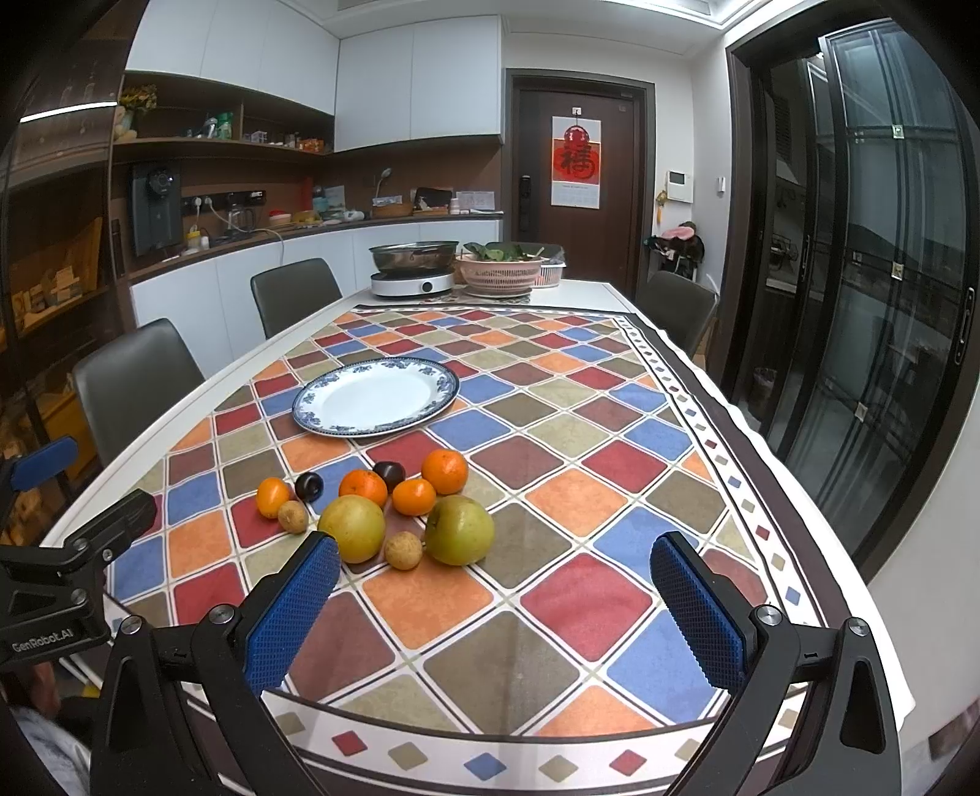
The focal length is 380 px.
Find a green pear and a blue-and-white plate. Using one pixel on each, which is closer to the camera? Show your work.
Green pear: at (460, 526), depth ~ 23.9 cm
Blue-and-white plate: at (392, 394), depth ~ 48.5 cm
Depths: 23.9 < 48.5
Closer: green pear
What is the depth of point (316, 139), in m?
1.664
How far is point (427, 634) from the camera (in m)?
0.207
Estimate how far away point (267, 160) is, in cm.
146.9
